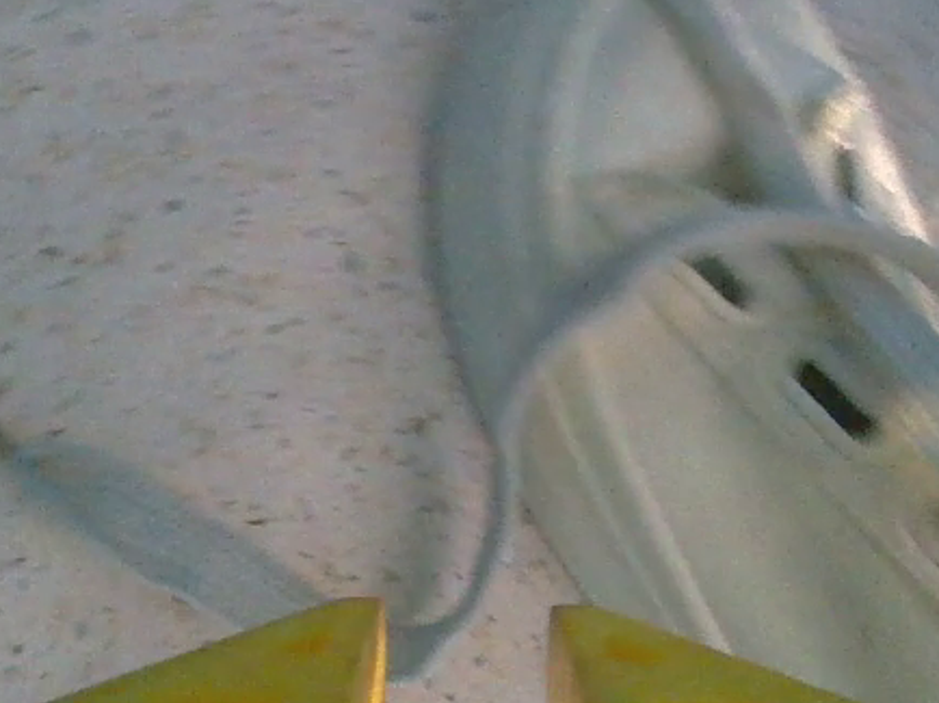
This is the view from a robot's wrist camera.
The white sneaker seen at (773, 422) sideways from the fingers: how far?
Right 0.055 meters.
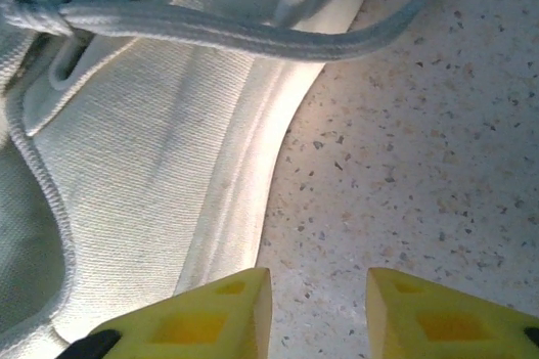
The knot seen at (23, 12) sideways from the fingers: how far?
Left 0.075 meters.
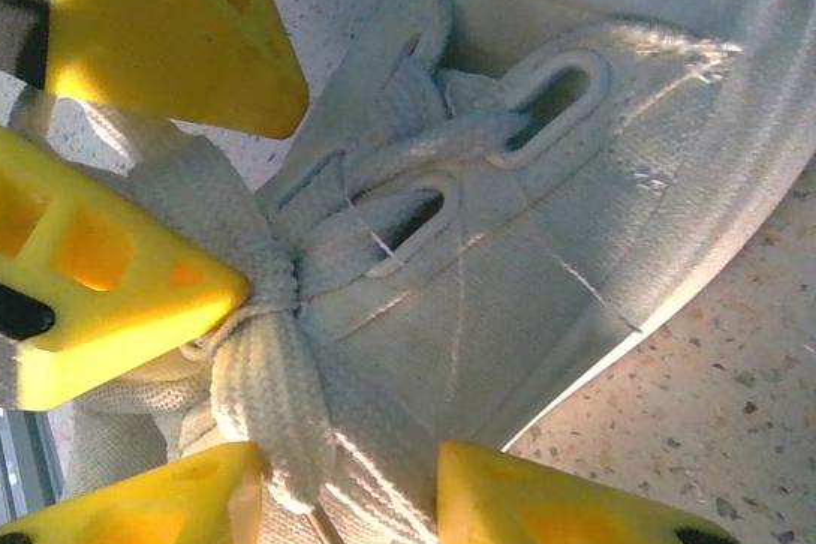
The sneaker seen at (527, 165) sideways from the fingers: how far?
Right 0.030 meters.
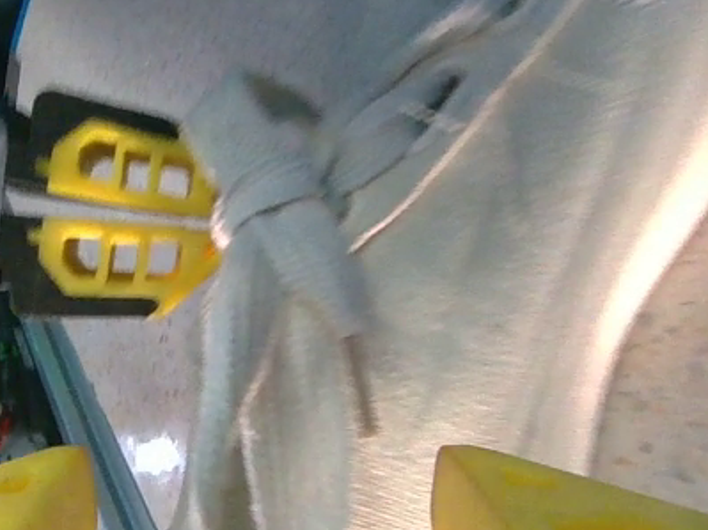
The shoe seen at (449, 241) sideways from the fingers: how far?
Right 0.036 meters.
